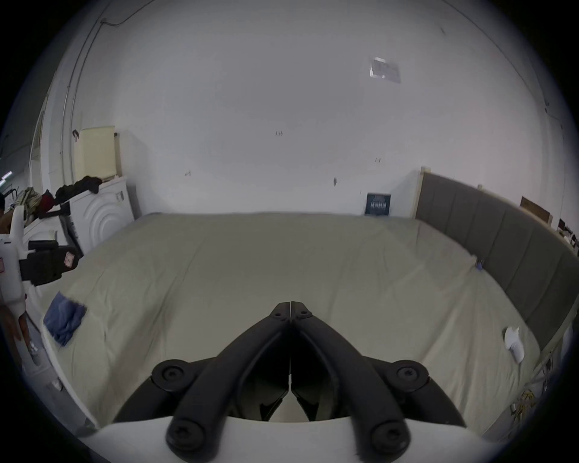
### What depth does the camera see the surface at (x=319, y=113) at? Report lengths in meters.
0.825 meters

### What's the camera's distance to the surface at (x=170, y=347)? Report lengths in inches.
10.1 inches

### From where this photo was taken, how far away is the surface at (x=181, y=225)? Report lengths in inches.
33.0 inches

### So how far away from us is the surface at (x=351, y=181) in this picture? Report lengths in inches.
38.7 inches

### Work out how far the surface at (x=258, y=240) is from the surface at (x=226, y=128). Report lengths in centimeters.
74.1 centimeters

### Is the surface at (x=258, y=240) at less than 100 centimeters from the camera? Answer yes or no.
yes

